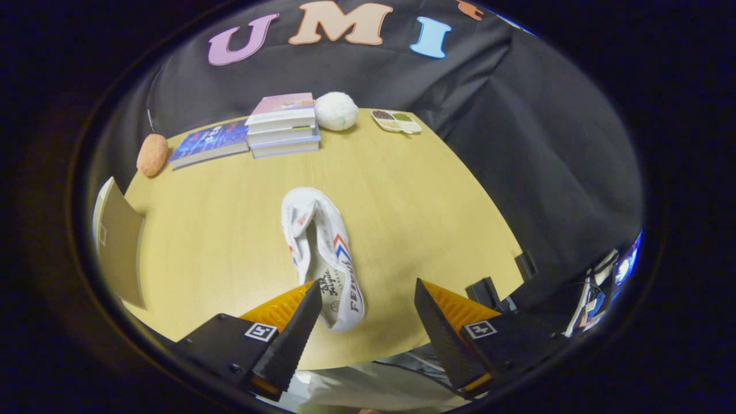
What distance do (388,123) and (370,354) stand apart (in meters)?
0.667

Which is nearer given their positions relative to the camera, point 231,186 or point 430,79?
point 231,186

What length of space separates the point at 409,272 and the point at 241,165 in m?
0.444

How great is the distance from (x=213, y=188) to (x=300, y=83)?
0.576 metres

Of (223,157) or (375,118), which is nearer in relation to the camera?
(223,157)

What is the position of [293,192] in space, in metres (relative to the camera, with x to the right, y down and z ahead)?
(-0.123, -0.039, 0.276)

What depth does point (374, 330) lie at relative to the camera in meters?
0.215

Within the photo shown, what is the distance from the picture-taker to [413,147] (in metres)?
0.516

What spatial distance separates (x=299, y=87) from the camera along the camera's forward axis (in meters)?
0.540

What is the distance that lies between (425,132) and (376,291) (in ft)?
2.007

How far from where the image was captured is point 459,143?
2.959 ft

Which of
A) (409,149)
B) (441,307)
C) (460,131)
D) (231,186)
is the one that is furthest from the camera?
(460,131)

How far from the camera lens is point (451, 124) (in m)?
0.835

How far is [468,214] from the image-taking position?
1.308ft

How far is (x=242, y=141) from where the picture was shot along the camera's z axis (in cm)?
35.2

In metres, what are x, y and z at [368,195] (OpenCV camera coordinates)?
(-0.006, -0.041, 0.368)

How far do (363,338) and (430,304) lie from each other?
0.562 ft

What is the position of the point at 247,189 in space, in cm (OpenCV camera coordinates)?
(-25.0, -5.6, 31.8)

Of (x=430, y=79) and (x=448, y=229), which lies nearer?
(x=448, y=229)

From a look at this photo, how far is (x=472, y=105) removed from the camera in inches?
28.74

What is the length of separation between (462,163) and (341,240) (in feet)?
1.561

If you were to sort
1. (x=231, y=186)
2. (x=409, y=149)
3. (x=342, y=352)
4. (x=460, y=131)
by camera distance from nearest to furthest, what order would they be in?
(x=342, y=352) → (x=231, y=186) → (x=409, y=149) → (x=460, y=131)

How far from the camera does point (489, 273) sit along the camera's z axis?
31.5 cm
